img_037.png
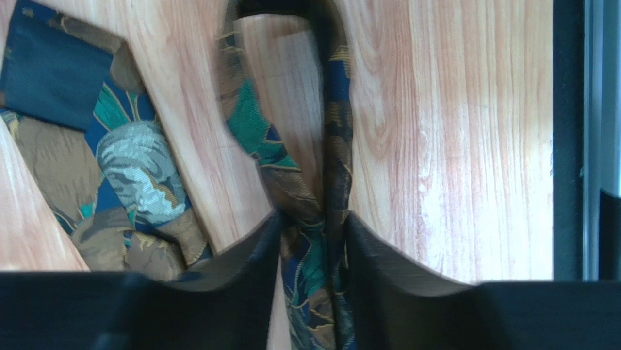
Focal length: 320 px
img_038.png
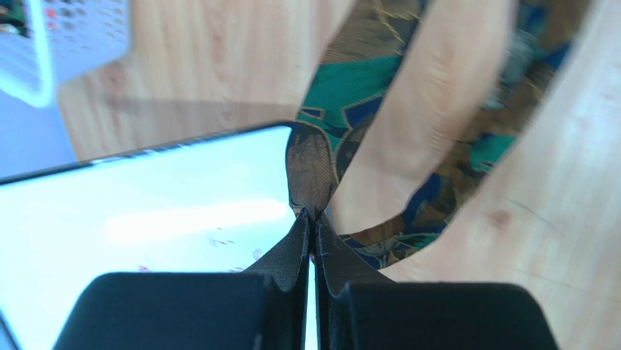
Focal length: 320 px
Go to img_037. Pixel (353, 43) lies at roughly 14 centimetres from the camera.
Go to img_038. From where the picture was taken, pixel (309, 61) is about 26 centimetres away.
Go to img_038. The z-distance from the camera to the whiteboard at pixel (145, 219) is 27 centimetres.
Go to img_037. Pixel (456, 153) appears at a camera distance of 14 centimetres.
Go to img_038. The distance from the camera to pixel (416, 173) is 25 centimetres.
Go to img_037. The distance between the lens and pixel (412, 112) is 14 centimetres.
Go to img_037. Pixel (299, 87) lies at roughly 15 centimetres from the camera.
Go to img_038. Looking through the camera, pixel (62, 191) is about 25 centimetres away.
